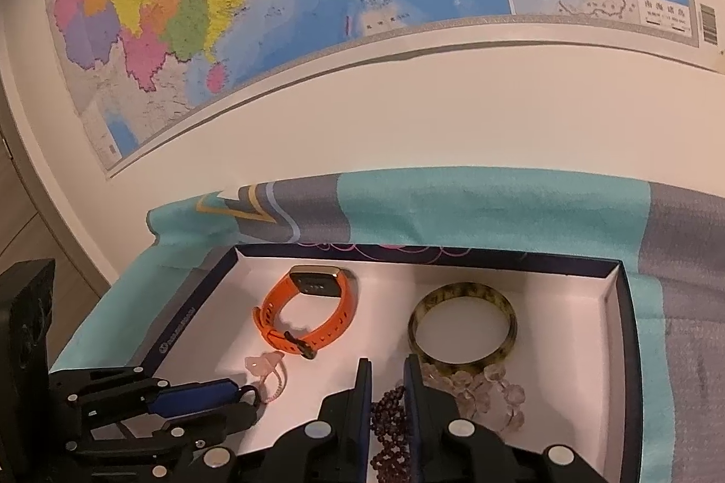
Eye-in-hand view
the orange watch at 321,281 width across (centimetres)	6.7
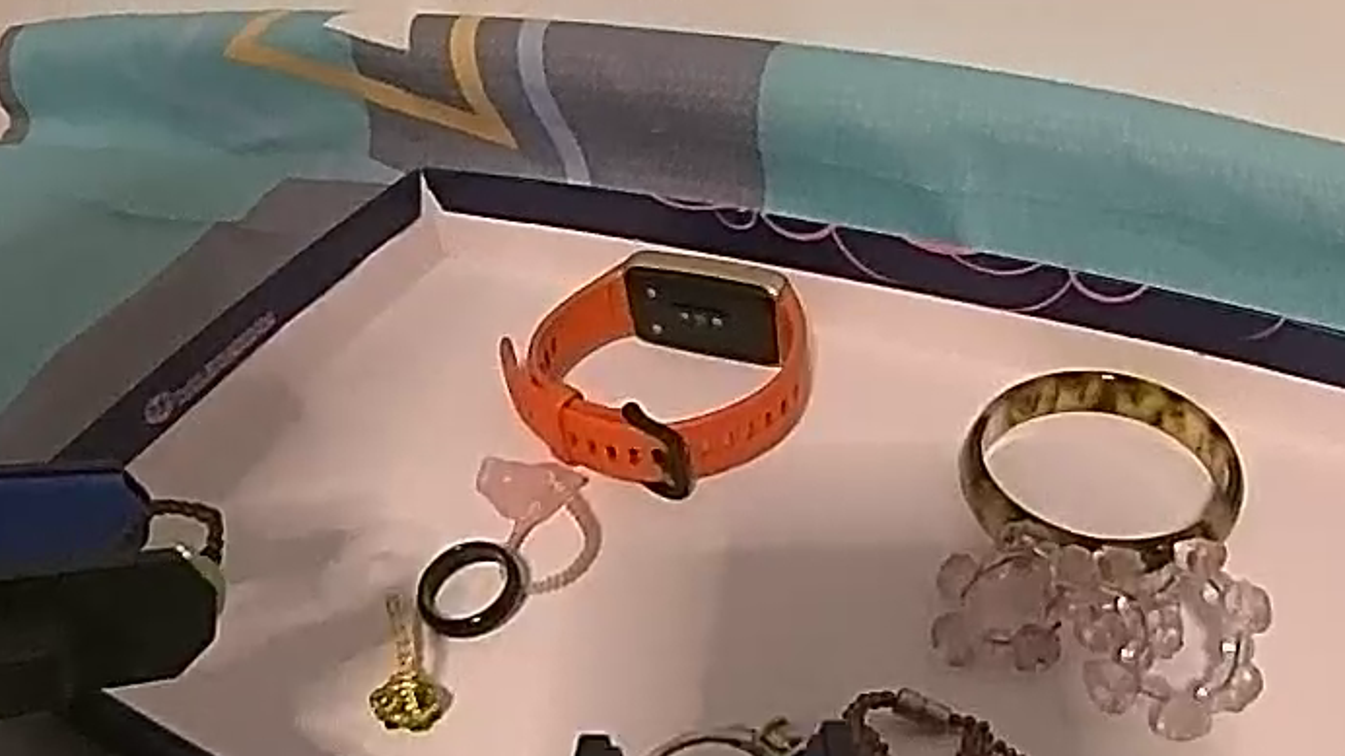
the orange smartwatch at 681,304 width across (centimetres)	6.9
